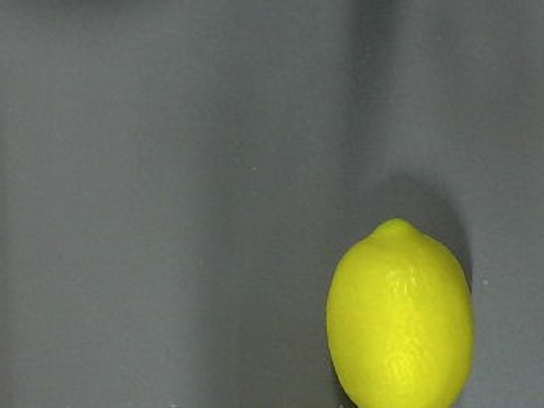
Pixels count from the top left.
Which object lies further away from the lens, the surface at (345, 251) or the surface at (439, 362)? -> the surface at (345, 251)
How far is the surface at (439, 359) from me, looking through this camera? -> 29.9 centimetres
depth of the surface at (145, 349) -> 38.6 centimetres
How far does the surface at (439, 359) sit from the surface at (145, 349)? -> 15.7 centimetres
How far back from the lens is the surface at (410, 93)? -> 34.9 centimetres
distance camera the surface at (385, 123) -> 35.3 centimetres
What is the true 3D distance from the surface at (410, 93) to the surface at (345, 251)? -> 8.3 centimetres
